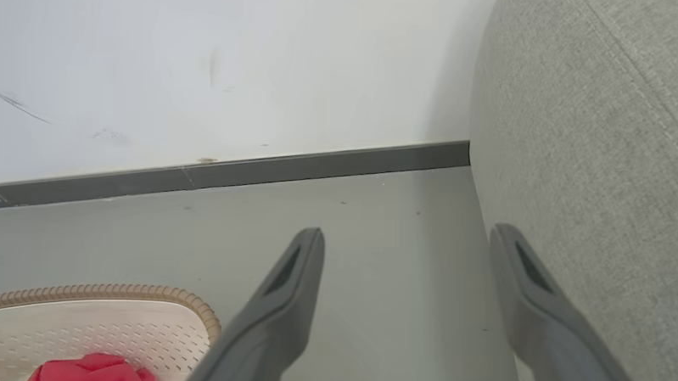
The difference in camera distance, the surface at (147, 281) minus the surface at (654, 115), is 0.40 m.
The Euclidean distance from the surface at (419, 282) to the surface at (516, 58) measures 0.30 m.
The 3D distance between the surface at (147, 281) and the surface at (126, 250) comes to 0.07 m.
